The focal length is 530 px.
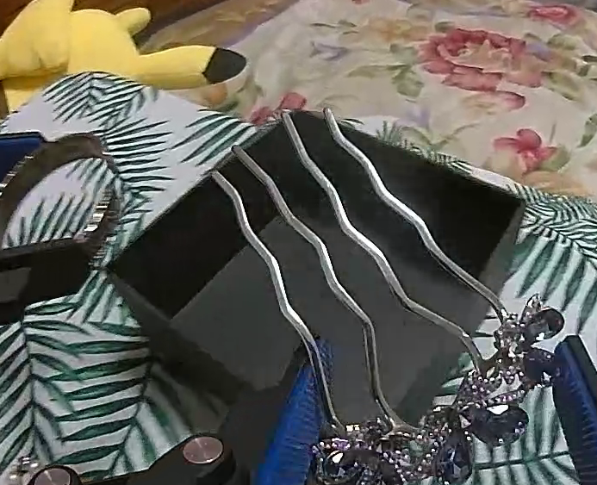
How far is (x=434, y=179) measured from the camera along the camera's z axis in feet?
0.750

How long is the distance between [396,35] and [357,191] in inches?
35.60

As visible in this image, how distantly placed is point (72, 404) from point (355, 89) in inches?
30.67

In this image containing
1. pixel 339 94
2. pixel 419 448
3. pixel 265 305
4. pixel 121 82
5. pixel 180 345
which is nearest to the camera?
pixel 419 448

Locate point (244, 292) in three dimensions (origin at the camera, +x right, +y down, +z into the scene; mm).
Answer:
(-27, 24, 260)

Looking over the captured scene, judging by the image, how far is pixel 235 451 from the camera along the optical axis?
88 millimetres

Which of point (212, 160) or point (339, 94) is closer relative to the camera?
point (212, 160)

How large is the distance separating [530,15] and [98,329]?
119.9cm

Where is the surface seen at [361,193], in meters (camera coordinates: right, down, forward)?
(0.031, -0.024, 0.262)

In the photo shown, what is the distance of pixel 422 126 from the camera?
80.6 centimetres

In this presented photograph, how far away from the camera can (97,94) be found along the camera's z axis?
418mm

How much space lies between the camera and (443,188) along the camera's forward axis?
227 millimetres

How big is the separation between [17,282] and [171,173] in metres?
0.214

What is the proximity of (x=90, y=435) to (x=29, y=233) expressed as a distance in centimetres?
15.1

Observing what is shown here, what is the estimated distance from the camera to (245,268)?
26.9cm

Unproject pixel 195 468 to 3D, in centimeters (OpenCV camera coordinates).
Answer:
(-1.9, 3.6, 8.1)

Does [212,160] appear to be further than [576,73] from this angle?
No

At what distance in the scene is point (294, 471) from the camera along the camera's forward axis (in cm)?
9.3

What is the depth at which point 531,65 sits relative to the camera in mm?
935

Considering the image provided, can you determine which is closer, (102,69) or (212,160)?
(212,160)

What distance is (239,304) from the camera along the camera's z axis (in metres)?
0.256

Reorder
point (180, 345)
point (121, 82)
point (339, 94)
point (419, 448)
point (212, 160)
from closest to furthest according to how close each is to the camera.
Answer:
point (419, 448) < point (180, 345) < point (212, 160) < point (121, 82) < point (339, 94)

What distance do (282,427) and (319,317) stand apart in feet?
0.488
